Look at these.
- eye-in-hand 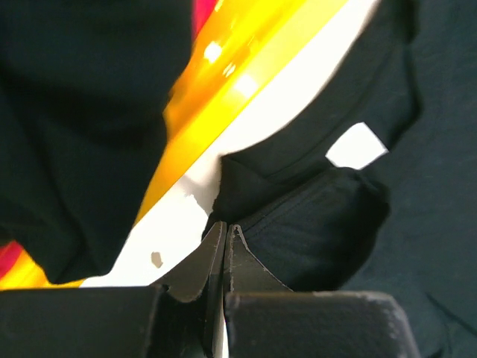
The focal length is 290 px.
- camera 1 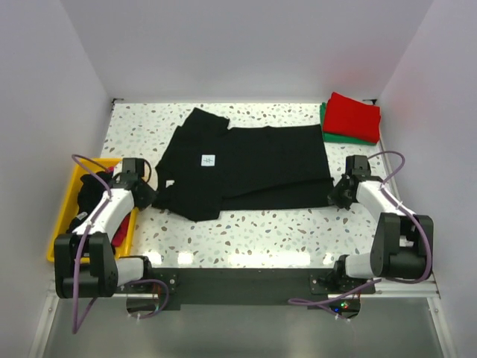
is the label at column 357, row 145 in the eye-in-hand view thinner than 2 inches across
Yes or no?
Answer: Yes.
